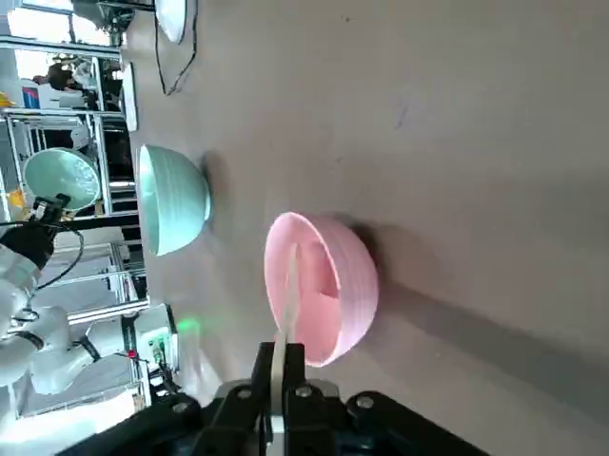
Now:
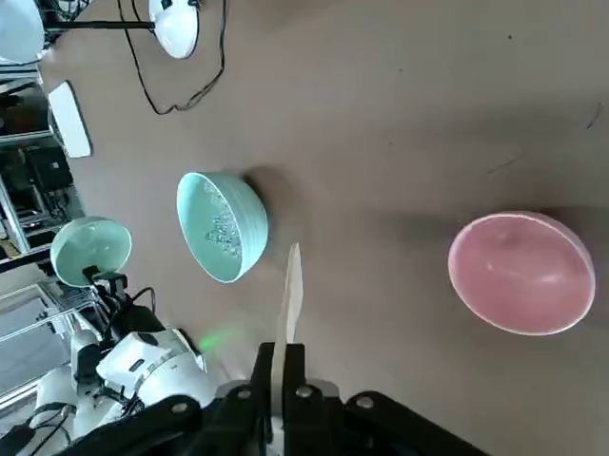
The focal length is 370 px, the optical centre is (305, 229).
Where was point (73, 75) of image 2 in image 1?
[134, 58]
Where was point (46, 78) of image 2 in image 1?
[123, 60]
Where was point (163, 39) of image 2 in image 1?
[163, 23]
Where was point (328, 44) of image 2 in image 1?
[245, 29]
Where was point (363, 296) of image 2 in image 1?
[257, 296]
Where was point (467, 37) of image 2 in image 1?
[320, 20]
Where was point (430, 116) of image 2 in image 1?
[297, 106]
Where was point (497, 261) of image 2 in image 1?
[323, 274]
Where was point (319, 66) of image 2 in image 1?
[240, 51]
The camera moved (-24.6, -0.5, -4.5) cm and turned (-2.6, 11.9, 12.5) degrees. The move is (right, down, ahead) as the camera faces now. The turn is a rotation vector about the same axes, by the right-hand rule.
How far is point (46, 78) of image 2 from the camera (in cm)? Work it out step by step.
In image 1: (123, 60)
Lens distortion: small
With the camera's turn undone = (123, 60) rotated by (2.6, -11.9, -12.5) degrees = (-33, 72)
Shift in x = -33 - 46 = -79 px
Pixels from centre = -33 - 305 = -338 px
Depth = (focal length × move right - pixels from centre × move ahead) / shift = (370 × (-24.6) - (-338) × (-4.5)) / (-79) = (-9102 - 1521) / (-79) = -10623 / (-79) = 134.5 cm
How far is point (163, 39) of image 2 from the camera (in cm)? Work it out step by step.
In image 1: (163, 23)
Lens distortion: small
With the camera's turn undone = (163, 23) rotated by (2.6, -11.9, -12.5) degrees = (8, 23)
Shift in x = 8 - 163 = -155 px
Pixels from centre = 8 - 305 = -297 px
Depth = (focal length × move right - pixels from centre × move ahead) / shift = (370 × (-24.6) - (-297) × (-4.5)) / (-155) = (-9102 - 1336.5) / (-155) = -10438.5 / (-155) = 67.3 cm
